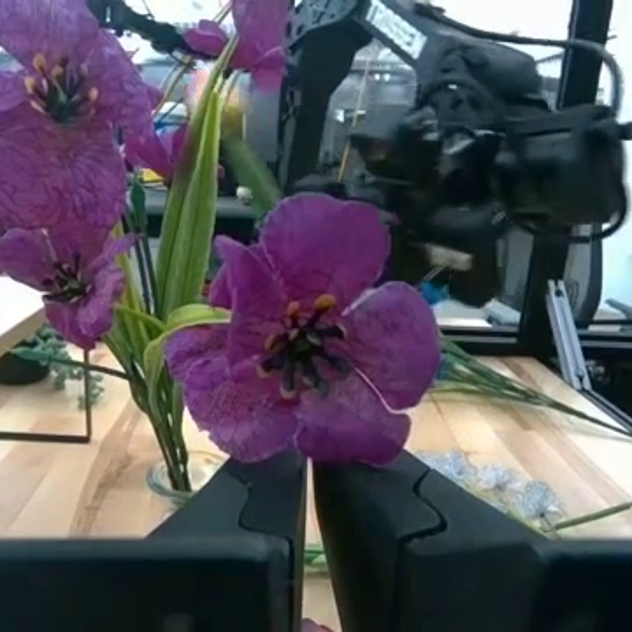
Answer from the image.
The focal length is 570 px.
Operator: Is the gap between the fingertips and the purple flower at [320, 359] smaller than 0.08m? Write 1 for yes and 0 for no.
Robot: 1
